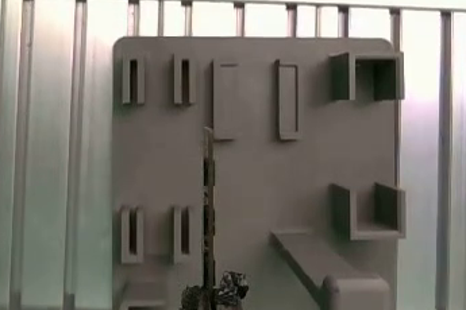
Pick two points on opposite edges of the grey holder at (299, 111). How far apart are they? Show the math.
True size ≈ 19.9 cm
Edge pixels: (114, 190), (401, 190)
Size in the image = 401 - 114 = 287 px
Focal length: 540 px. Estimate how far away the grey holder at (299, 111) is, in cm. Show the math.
Distance = focal length · true size / size in the image = 540 · 19.9 / 287 = 37.4 cm
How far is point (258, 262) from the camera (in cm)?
39.0
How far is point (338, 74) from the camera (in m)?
0.379
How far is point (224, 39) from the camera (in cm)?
39.2
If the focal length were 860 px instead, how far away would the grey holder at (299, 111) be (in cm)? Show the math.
Distance = focal length · true size / size in the image = 860 · 19.9 / 287 = 59.6 cm
